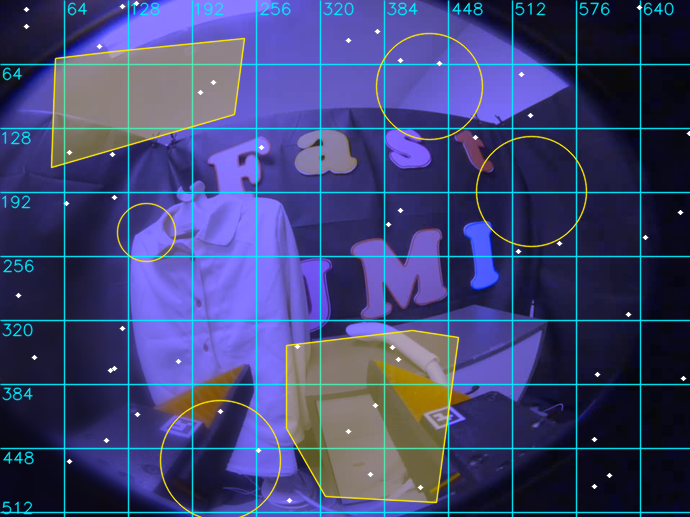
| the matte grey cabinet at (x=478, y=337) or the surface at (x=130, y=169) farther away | The surface at (x=130, y=169) |
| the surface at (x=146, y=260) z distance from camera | 37 cm |
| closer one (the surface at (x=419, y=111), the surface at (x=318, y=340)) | The surface at (x=318, y=340) |
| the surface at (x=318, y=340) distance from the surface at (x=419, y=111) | 112 cm |
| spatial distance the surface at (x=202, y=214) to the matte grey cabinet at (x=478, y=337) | 65 cm |
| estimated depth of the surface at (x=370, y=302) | 75 cm |
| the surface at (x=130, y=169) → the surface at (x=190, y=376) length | 87 cm |
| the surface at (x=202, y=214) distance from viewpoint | 40 cm |
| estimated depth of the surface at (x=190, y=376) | 33 cm |
